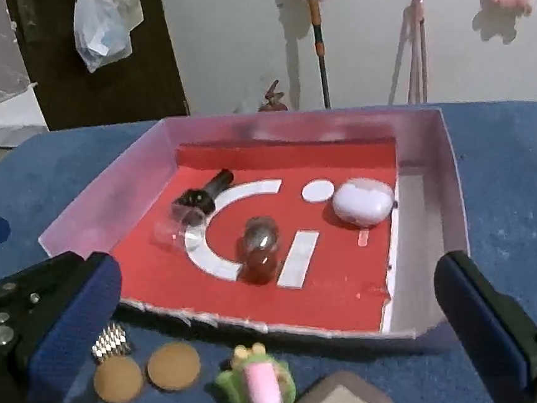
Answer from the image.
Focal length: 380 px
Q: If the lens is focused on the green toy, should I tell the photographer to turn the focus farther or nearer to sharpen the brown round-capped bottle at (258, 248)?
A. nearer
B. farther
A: B. farther
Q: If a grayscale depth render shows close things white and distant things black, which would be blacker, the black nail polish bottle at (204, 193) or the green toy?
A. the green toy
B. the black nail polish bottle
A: B. the black nail polish bottle
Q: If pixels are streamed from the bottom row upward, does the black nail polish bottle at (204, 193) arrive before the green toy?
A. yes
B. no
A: B. no
